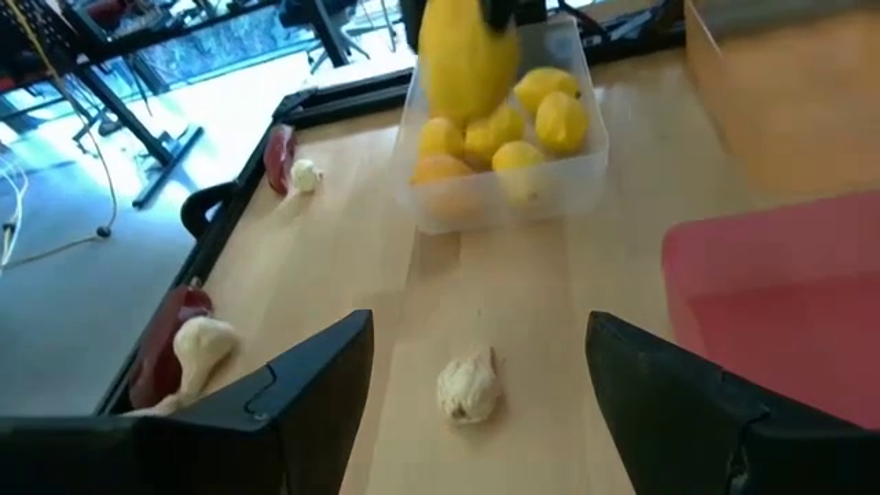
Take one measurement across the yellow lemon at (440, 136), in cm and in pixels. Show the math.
Real size ≈ 4.3 cm
Endpoints: (420, 136), (462, 136)
Apparent size = 462 − 420 = 42 px
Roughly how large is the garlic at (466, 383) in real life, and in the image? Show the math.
Real size ≈ 4.0 cm
Endpoints: (462, 360), (474, 423)
Apparent size = √((474 − 462)² + (423 − 360)²) = 64 px
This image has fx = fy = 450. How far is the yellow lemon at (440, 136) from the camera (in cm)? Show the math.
Depth = focal length × real size ÷ apparent size = 450 × 4.3 ÷ 42 = 46.1 cm
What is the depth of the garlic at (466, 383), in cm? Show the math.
Depth = focal length × real size ÷ apparent size = 450 × 4.0 ÷ 64 = 28.1 cm
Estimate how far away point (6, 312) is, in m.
2.26
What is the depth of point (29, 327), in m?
2.10
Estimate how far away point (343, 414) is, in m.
0.08
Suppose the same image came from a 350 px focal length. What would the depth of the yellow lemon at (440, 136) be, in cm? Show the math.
Depth = focal length × real size ÷ apparent size = 350 × 4.3 ÷ 42 = 35.8 cm
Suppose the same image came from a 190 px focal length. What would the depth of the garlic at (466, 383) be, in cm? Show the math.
Depth = focal length × real size ÷ apparent size = 190 × 4.0 ÷ 64 = 11.9 cm
